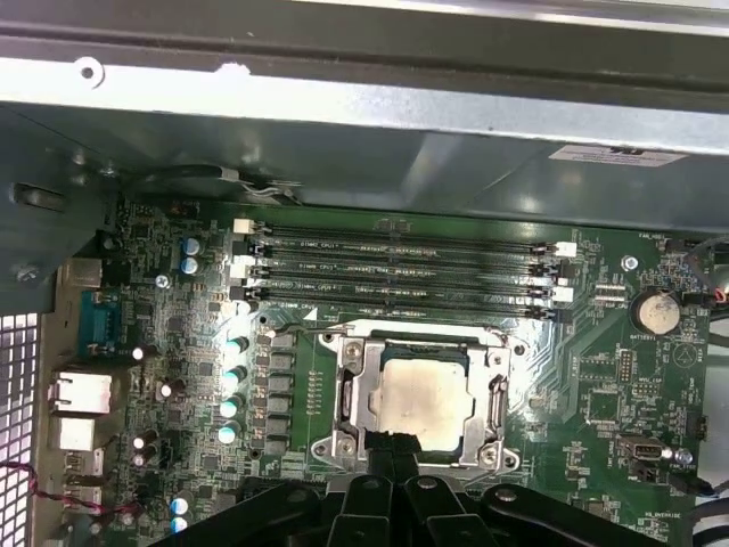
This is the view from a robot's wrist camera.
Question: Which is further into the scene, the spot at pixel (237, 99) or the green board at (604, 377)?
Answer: The green board at (604, 377).

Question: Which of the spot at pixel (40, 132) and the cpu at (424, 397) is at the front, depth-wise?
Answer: The spot at pixel (40, 132).

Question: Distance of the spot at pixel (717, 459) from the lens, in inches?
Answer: Approx. 9.5 in.

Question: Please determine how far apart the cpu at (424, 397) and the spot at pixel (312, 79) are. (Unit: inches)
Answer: Approx. 6.8 in.

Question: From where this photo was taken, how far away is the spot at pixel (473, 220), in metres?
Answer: Approx. 0.223 m.

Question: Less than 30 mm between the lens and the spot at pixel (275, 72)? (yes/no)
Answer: No.

